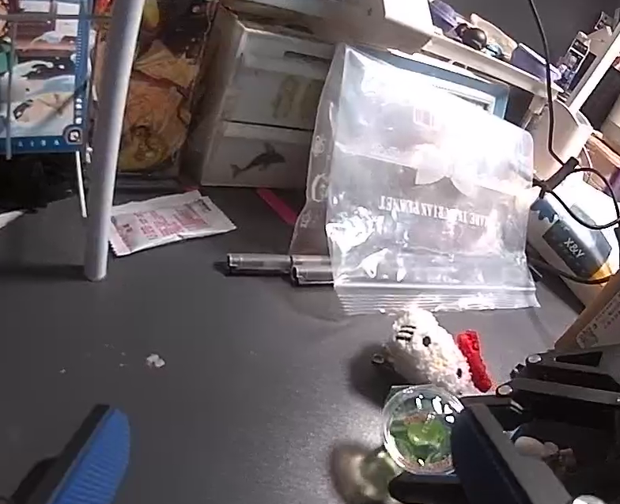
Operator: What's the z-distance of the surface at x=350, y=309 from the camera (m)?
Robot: roughly 0.299 metres
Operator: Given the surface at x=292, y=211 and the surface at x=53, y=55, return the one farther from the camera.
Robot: the surface at x=292, y=211
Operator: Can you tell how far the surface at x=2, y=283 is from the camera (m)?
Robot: roughly 0.226 metres
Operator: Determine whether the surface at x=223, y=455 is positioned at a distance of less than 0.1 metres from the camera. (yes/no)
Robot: no
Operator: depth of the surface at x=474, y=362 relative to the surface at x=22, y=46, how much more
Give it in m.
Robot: roughly 0.074 metres
